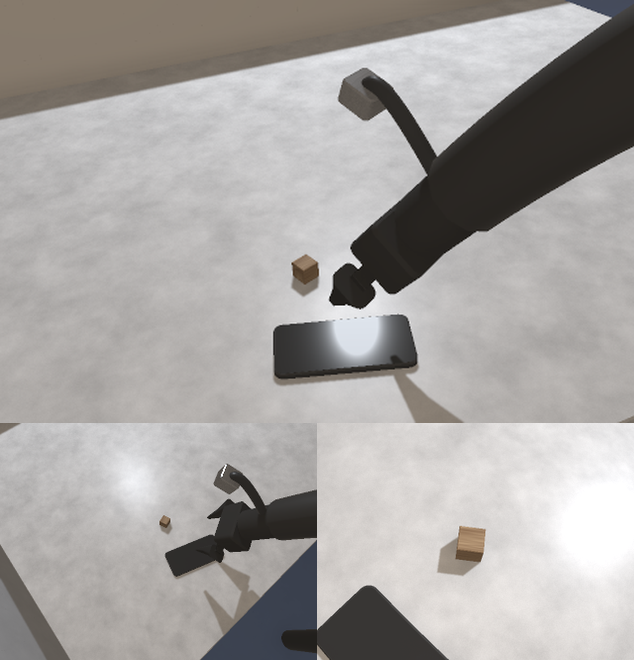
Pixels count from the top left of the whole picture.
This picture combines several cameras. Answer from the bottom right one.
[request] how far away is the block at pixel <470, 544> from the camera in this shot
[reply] 27.2 cm
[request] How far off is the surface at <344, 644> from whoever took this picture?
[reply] 23.8 cm
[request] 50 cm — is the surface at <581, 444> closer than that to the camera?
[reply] Yes
